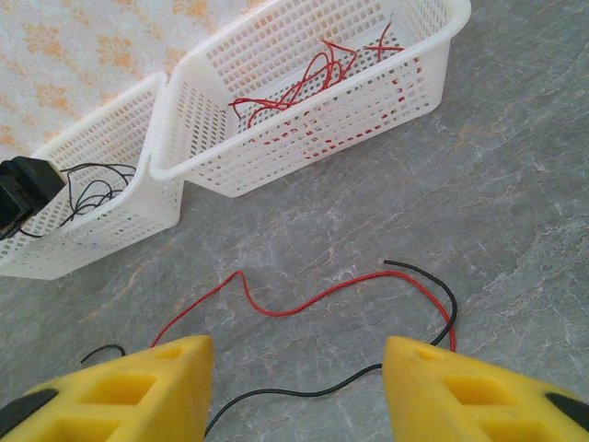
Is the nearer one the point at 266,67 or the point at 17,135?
the point at 266,67

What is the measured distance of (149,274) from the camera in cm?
47.3

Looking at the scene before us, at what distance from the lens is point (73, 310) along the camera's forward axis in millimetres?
516

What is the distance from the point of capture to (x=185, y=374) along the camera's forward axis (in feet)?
0.237

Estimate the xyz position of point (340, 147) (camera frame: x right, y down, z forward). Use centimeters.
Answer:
(4.8, -7.9, 40.5)

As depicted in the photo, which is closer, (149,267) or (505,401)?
(505,401)

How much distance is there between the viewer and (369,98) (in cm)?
33.3

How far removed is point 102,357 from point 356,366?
0.325m

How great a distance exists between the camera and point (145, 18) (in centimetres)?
49.5

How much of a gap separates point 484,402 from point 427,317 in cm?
22.2

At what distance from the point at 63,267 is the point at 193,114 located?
30.4 cm

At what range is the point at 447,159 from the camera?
34.5 cm

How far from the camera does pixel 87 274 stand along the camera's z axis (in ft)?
1.793

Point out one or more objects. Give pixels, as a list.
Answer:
- red wire (277,314)
- black wire (310,394)

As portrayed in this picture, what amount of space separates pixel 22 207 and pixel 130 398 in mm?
401

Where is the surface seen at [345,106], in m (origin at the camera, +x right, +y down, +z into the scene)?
(0.044, -0.104, 0.335)

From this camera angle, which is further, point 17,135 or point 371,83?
point 17,135

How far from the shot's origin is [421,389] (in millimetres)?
66
